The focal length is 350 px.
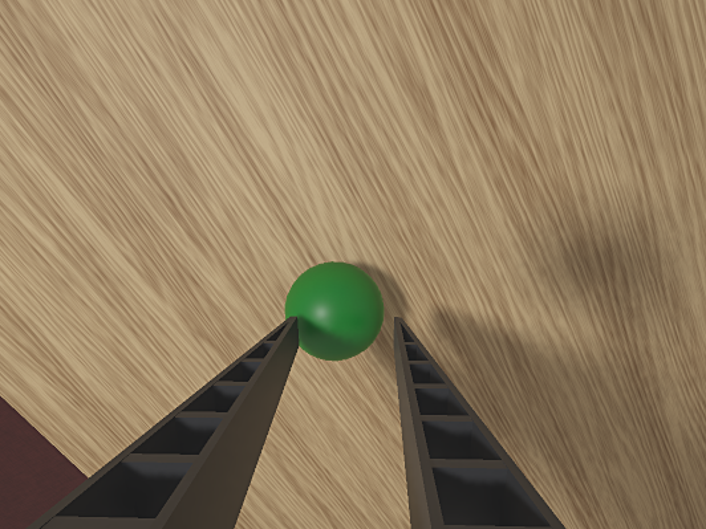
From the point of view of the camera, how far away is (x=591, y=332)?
0.174 m

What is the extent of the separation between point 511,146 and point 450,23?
54mm

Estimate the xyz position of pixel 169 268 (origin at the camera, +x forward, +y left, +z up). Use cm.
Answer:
(17.2, 8.8, -0.3)

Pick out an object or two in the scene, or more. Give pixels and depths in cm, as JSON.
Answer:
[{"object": "ball", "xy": [335, 310], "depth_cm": 13.1}]

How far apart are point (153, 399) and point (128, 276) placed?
72 mm

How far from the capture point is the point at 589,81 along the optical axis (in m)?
0.144

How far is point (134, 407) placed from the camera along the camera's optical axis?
195 mm

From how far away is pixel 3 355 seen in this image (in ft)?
0.619

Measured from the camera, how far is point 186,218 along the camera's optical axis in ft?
0.542

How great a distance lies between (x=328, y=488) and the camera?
208 mm

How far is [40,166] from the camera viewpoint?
16.1cm

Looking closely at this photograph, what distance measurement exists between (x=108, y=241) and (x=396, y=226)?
0.135 m

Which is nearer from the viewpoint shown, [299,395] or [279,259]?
[279,259]

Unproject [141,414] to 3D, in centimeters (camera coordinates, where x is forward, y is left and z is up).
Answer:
(19.7, 11.9, -8.5)

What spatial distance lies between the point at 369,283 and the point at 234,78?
0.100 m

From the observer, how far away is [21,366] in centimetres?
19.0
